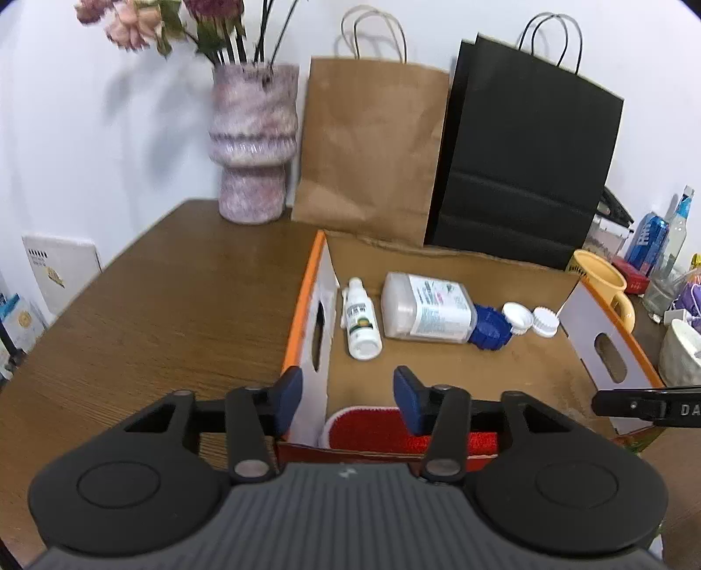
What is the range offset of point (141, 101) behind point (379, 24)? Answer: 8.5 centimeters
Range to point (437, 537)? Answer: 4.0 centimeters
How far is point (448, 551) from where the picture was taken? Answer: 3.7 centimeters
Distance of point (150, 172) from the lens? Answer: 54.5 centimeters
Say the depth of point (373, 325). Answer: 28.3 centimeters
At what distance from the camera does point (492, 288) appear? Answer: 35.2 centimeters
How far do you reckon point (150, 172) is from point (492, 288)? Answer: 64.3 centimeters
